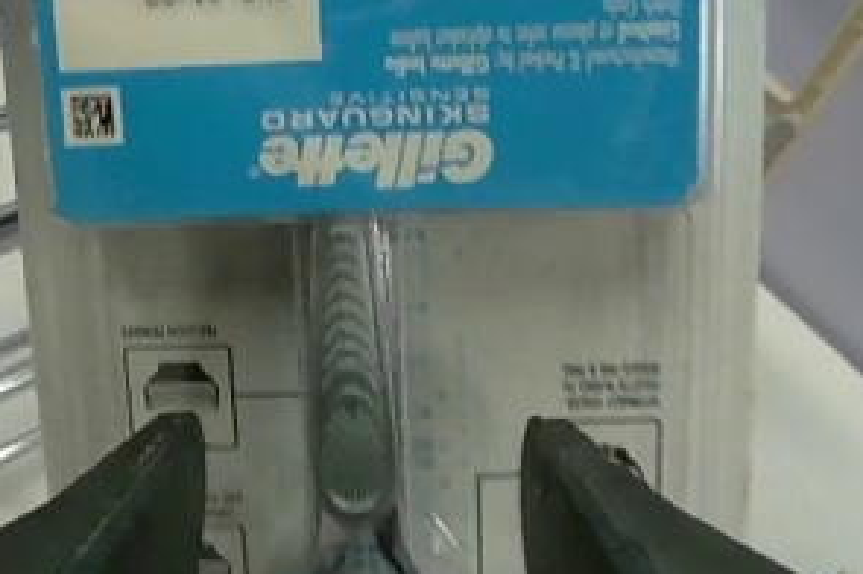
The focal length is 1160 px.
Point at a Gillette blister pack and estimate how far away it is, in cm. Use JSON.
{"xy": [390, 130], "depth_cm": 12.7}
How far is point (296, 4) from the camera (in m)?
0.124
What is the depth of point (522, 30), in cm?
12.4
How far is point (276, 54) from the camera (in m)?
0.125
